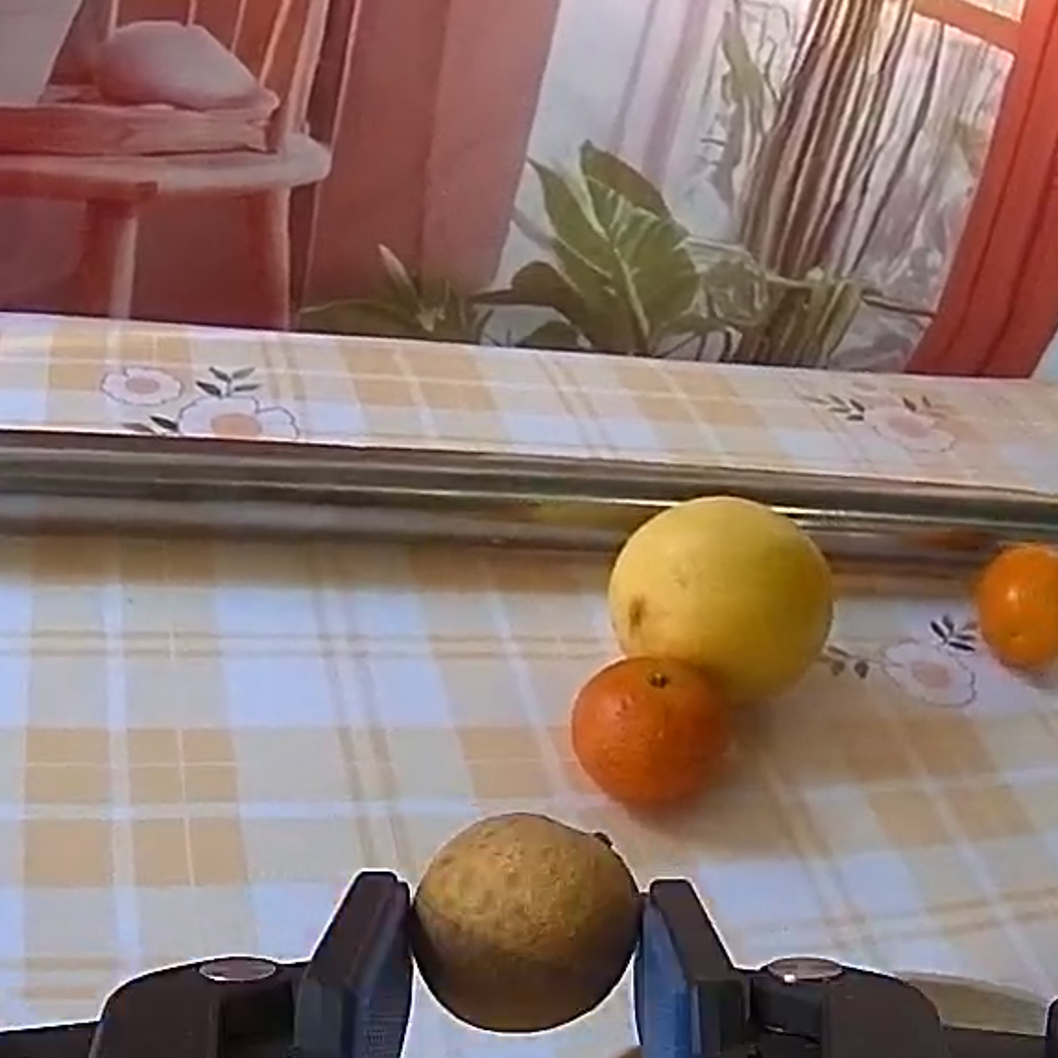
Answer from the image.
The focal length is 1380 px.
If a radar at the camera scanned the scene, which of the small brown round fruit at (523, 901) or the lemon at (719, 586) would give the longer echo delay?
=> the lemon
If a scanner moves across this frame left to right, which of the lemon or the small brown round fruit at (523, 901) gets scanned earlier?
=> the small brown round fruit
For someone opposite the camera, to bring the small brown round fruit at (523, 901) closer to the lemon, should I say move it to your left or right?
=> left
